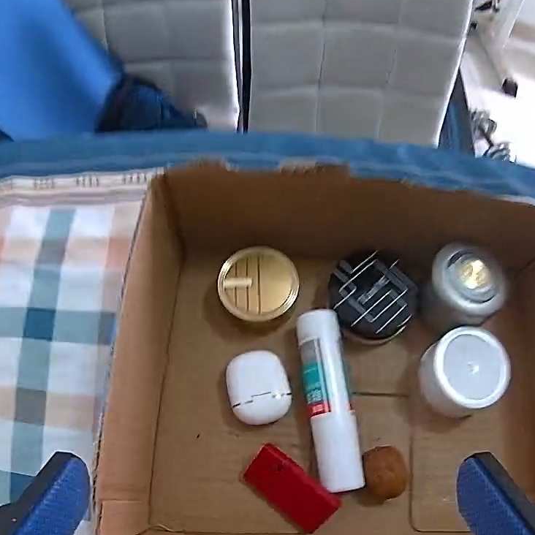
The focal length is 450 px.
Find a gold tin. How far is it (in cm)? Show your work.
Location: (258, 286)
Endpoints: (217, 285), (299, 285)
Size in the image = 299 - 217 = 82 px
Actual size ~ 6.3 cm
Distance = focal length * actual size / size in the image = 450 * 6.3 / 82 = 34.6 cm
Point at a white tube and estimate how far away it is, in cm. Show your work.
Location: (327, 389)
Endpoints: (312, 310), (345, 493)
Size in the image = sqrt((345 - 312)**2 + (493 - 310)**2) = 186 px
Actual size ~ 13.7 cm
Distance = focal length * actual size / size in the image = 450 * 13.7 / 186 = 33.1 cm
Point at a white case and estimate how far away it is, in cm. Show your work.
Location: (258, 389)
Endpoints: (250, 351), (266, 424)
Size in the image = sqrt((266 - 250)**2 + (424 - 351)**2) = 75 px
Actual size ~ 5.5 cm
Distance = focal length * actual size / size in the image = 450 * 5.5 / 75 = 33.0 cm
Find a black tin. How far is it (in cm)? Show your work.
Location: (373, 296)
Endpoints: (349, 255), (395, 336)
Size in the image = sqrt((395 - 349)**2 + (336 - 255)**2) = 93 px
Actual size ~ 7.6 cm
Distance = focal length * actual size / size in the image = 450 * 7.6 / 93 = 36.8 cm
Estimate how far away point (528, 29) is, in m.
1.696
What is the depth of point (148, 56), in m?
0.753
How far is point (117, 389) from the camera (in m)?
0.247
